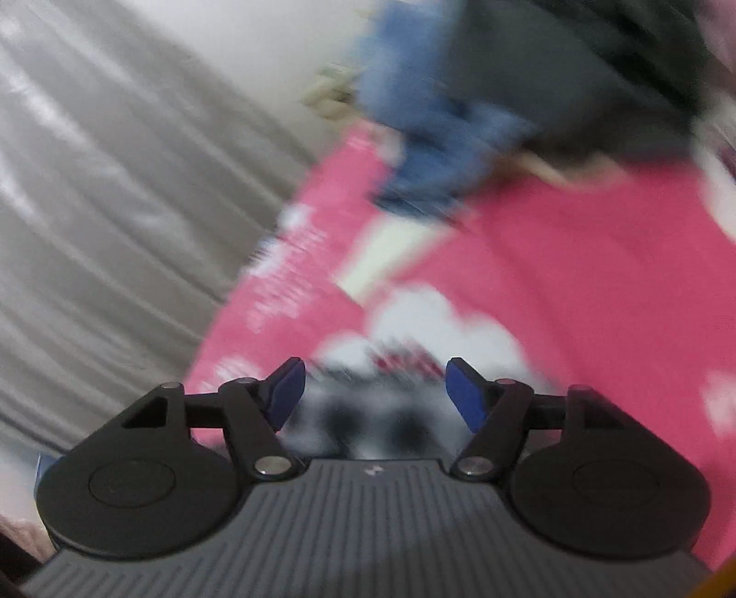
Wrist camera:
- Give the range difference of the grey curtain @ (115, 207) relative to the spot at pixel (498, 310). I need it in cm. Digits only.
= 85
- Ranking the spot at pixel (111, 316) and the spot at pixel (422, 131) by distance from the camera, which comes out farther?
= spot at pixel (111, 316)
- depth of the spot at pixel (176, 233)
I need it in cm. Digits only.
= 126
